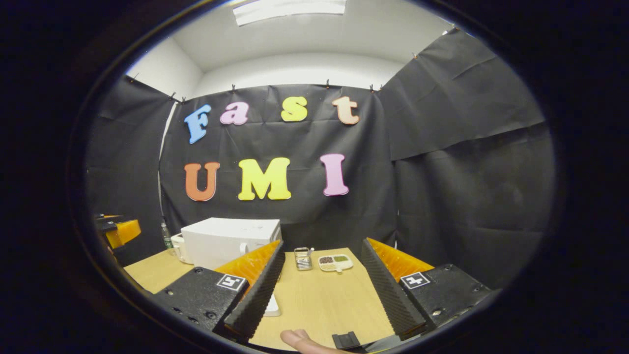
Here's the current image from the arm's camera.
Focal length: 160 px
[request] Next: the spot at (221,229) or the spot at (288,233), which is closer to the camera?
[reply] the spot at (221,229)
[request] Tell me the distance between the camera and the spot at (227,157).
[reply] approx. 37.2 inches
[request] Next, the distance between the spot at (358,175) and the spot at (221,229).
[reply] approx. 34.3 inches
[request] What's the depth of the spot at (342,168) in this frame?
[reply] approx. 39.4 inches
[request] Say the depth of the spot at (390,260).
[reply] approx. 3.8 inches
